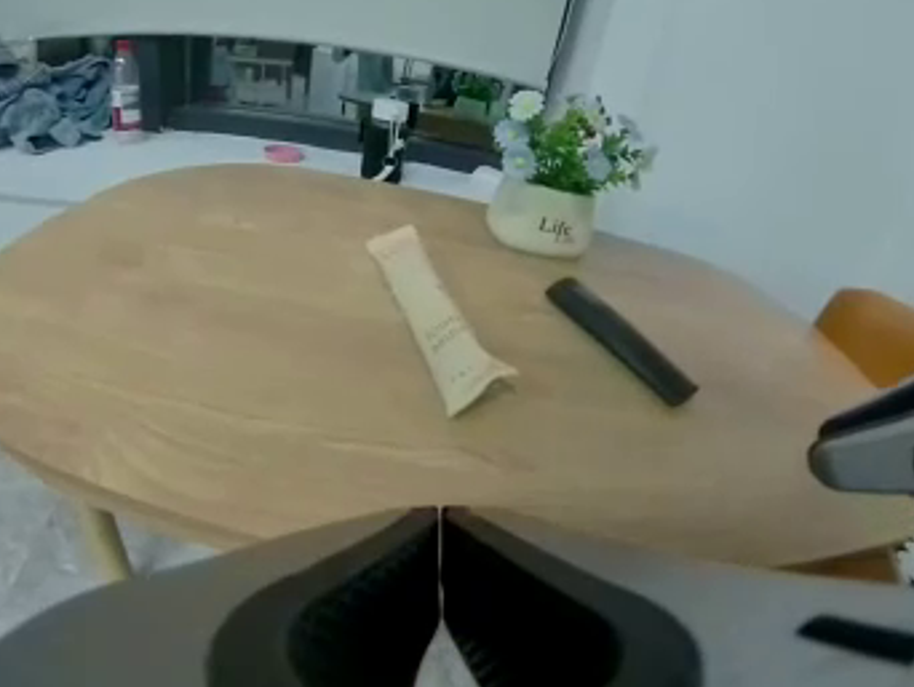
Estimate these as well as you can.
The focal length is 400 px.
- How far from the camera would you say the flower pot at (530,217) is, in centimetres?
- ~43.0 cm.
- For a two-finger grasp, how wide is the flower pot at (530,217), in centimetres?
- ~7.4 cm.
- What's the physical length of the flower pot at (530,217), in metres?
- ~0.123 m.
